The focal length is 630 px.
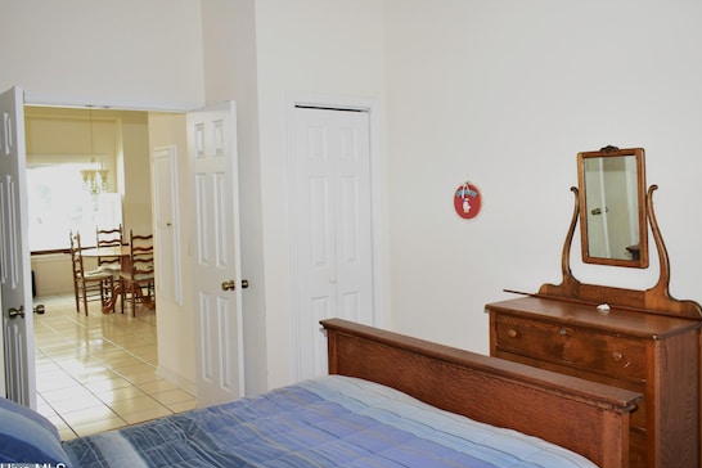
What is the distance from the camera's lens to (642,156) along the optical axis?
9.52 ft

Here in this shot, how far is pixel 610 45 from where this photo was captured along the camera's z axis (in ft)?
9.94

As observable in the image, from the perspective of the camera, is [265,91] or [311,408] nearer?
[311,408]

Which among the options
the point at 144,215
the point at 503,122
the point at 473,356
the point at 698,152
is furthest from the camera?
the point at 144,215

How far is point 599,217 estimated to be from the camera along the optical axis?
310cm

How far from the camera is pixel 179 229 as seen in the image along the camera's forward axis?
5.00m

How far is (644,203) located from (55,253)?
8.92 metres

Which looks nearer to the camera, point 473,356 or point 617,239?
point 473,356

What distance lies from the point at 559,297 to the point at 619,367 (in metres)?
0.69

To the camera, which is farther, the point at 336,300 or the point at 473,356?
the point at 336,300

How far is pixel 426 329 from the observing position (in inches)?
167

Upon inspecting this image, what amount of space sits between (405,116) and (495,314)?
65.8 inches

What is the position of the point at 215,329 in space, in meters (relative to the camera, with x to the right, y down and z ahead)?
(-0.87, 0.62, 4.08)

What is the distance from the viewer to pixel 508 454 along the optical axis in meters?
1.79

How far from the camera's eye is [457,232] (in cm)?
396

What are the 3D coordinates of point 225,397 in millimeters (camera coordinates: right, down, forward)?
(-789, 1032, 4000)

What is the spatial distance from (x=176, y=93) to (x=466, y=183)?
201 cm

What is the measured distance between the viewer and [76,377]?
5429 mm

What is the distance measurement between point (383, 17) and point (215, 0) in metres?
1.16

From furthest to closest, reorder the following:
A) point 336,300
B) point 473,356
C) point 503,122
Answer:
point 336,300 → point 503,122 → point 473,356

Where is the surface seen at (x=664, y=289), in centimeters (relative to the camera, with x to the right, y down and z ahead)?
(142, 25, 285)

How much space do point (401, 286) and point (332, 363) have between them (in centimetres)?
160

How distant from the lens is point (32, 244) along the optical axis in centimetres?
965
